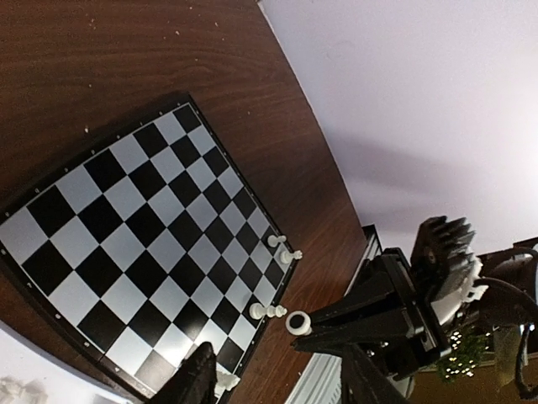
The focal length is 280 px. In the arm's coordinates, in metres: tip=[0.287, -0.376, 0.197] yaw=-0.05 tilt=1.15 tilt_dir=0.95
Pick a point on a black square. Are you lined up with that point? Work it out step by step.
Black square: pixel (51, 210)
Going straight down, the gripper lands at: (117, 331)
Offset right in the picture ≈ -0.076 m
Offset up in the picture ≈ 0.081 m
Picture right, in the arm's axes = (cos(yaw), sin(yaw)) = (cos(-0.05), sin(-0.05)) = (0.999, -0.050)
Picture up, in the arm's axes = (-sin(yaw), cos(yaw)) = (0.050, 0.999)
Move = offset right × picture right + offset up × picture up = -0.076 × (0.999, -0.050) + 0.081 × (0.050, 0.999) = (-0.072, 0.085) m
Target = tip + move = (0.287, -0.376) + (-0.072, 0.085) = (0.215, -0.291) m
Length of the move = √((-0.072)² + 0.085²) = 0.111 m
Lined up (within 0.02 m)? 0.111 ≥ 0.02, so no
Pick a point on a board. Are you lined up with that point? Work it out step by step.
Board: pixel (137, 246)
Going straight down, the gripper lands at: (117, 331)
Offset right in the picture ≈ 0.007 m
Offset up in the picture ≈ 0.078 m
Picture right, in the arm's axes = (cos(yaw), sin(yaw)) = (cos(-0.05), sin(-0.05)) = (0.999, -0.050)
Picture up, in the arm's axes = (-sin(yaw), cos(yaw)) = (0.050, 0.999)
Move = offset right × picture right + offset up × picture up = 0.007 × (0.999, -0.050) + 0.078 × (0.050, 0.999) = (0.011, 0.078) m
Target = tip + move = (0.287, -0.376) + (0.011, 0.078) = (0.298, -0.298) m
Length of the move = √(0.011² + 0.078²) = 0.079 m
Lined up (within 0.02 m)? 0.079 ≥ 0.02, so no
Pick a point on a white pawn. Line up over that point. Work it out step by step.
White pawn: pixel (256, 310)
Going straight down, the gripper lands at: (117, 331)
Offset right in the picture ≈ 0.156 m
Offset up in the picture ≈ 0.039 m
Picture right, in the arm's axes = (cos(yaw), sin(yaw)) = (cos(-0.05), sin(-0.05)) = (0.999, -0.050)
Picture up, in the arm's axes = (-sin(yaw), cos(yaw)) = (0.050, 0.999)
Move = offset right × picture right + offset up × picture up = 0.156 × (0.999, -0.050) + 0.039 × (0.050, 0.999) = (0.158, 0.031) m
Target = tip + move = (0.287, -0.376) + (0.158, 0.031) = (0.445, -0.345) m
Length of the move = √(0.158² + 0.031²) = 0.161 m
Lined up before the move (within 0.02 m)? 0.161 ≥ 0.02, so no
